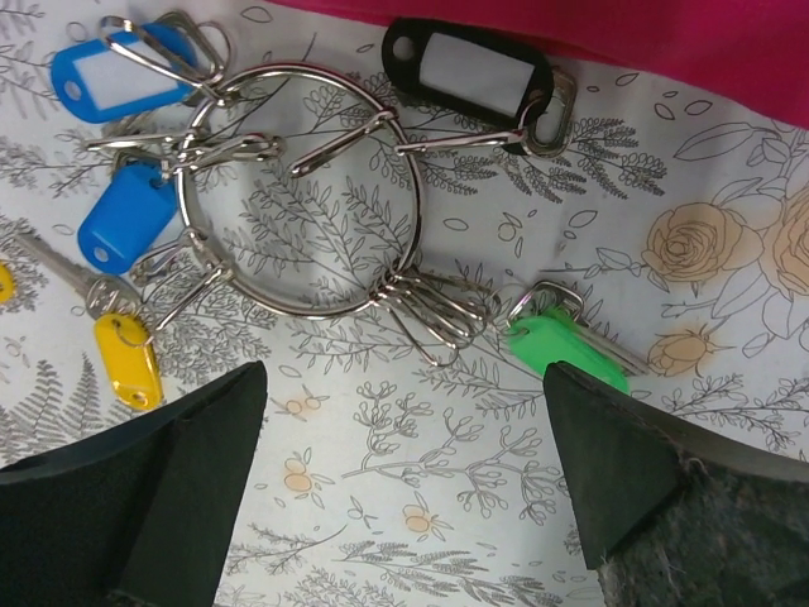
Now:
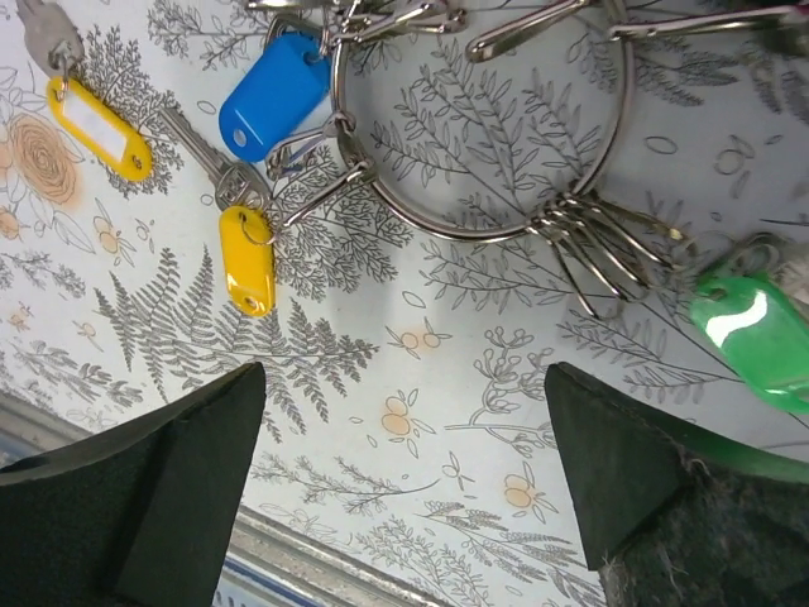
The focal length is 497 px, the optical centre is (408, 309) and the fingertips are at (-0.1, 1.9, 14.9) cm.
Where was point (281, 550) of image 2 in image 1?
out of view
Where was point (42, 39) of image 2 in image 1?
out of view
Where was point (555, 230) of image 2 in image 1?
[391, 299]
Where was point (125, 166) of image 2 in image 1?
out of view
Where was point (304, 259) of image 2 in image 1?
[183, 352]
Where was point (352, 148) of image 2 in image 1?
[208, 253]
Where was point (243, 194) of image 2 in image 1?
[113, 302]
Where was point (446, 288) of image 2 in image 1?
[315, 358]
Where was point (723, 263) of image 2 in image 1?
[523, 306]
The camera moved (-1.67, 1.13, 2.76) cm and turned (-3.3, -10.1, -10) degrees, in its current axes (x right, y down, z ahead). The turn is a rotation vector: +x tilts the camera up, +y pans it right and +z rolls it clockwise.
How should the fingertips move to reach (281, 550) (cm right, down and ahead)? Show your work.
Match in image 1: out of view, so can't triangulate
Depth ≈ 29.4 cm
Right of the camera ≈ -7.6 cm
Down from the camera ≈ 14.4 cm
From the fingertips = (right, down, depth) - fingertips = (-7.6, 14.4, 29.4) - (-0.1, 1.9, 14.9) = (-7.5, 12.5, 14.5) cm
If I closed now, would that point be between the fingertips? no
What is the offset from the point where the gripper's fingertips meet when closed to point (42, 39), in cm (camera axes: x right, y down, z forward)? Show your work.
Match in image 1: out of view, so can't triangulate
Depth ≈ 18.6 cm
Right of the camera ≈ -13.9 cm
Down from the camera ≈ -10.2 cm
From the fingertips = (right, down, depth) - fingertips = (-13.9, -10.2, 18.6) - (-0.1, 1.9, 14.9) = (-13.8, -12.1, 3.7) cm
If I closed now, would that point be between the fingertips? no
